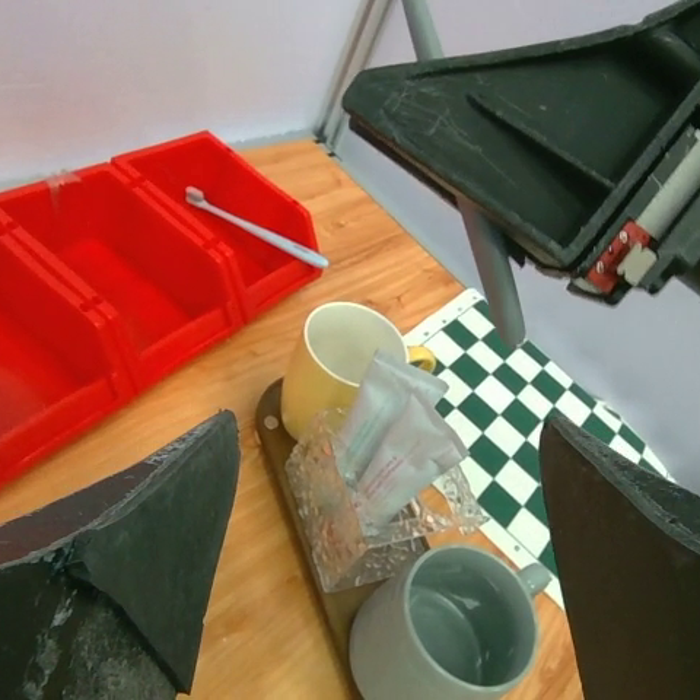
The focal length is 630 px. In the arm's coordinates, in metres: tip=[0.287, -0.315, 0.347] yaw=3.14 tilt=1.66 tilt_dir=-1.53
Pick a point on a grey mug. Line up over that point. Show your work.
Grey mug: at (445, 623)
Going straight down, the gripper lands: below the image
Offset right in the image: about 0.163 m
Offset up in the image: about 0.087 m
Image right, in the arm's axes = (cos(yaw), sin(yaw)) = (cos(3.14), sin(3.14)) = (-1.000, 0.002)
Image up, in the arm's axes = (-sin(yaw), cos(yaw)) = (-0.002, -1.000)
Move = offset right * image right + offset up * image up = 0.163 * (-1.000, 0.002) + 0.087 * (-0.002, -1.000) = (-0.163, -0.087) m
New position = tip + move = (0.287, -0.315) + (-0.163, -0.087) = (0.124, -0.402) m
Distance to move = sqrt((-0.163)^2 + (-0.087)^2) = 0.185 m
Lined up to begin with (within 0.02 m)? 0.185 >= 0.02, so no
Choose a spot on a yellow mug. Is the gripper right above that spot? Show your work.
Yellow mug: at (346, 331)
Going straight down, the gripper lands: below the image
Offset right in the image: about 0.050 m
Offset up in the image: about 0.266 m
Image right, in the arm's axes = (cos(yaw), sin(yaw)) = (cos(3.14), sin(3.14)) = (-1.000, 0.002)
Image up, in the arm's axes = (-sin(yaw), cos(yaw)) = (-0.002, -1.000)
Move = offset right * image right + offset up * image up = 0.050 * (-1.000, 0.002) + 0.266 * (-0.002, -1.000) = (-0.051, -0.266) m
New position = tip + move = (0.287, -0.315) + (-0.051, -0.266) = (0.236, -0.581) m
Distance to move = sqrt((-0.051)^2 + (-0.266)^2) = 0.271 m
Lined up (within 0.02 m)? 0.271 >= 0.02, so no
